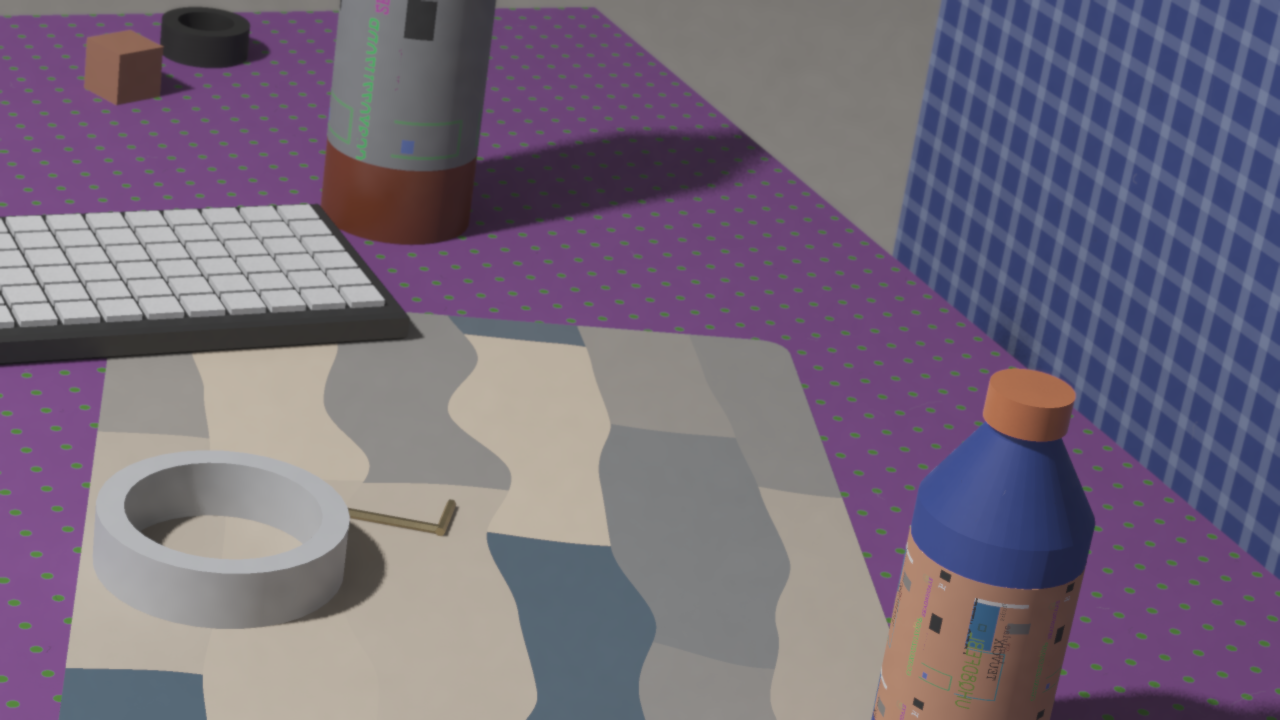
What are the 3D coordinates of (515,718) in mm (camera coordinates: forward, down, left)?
(1022, 130, 45)

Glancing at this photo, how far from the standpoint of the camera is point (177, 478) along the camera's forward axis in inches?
43.75

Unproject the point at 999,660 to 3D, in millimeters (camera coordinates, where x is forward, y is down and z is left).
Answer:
(983, 105, -126)

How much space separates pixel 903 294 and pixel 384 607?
1.436 ft

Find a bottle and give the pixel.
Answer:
(991,566)

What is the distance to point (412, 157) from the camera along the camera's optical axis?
1.377 meters

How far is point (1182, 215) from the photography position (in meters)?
1.681

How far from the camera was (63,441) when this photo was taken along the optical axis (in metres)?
1.165

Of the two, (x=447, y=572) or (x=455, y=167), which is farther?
(x=455, y=167)

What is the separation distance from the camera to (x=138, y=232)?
1.324 m

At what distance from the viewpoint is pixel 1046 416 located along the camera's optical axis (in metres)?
0.962

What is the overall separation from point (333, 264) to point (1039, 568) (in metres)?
0.466

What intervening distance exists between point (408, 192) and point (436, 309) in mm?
80

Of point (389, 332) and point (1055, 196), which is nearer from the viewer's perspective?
point (389, 332)

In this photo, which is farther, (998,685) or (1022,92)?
(1022,92)

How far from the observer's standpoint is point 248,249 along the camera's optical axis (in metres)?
1.323

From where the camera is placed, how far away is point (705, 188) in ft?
4.994

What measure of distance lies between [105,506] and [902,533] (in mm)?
339
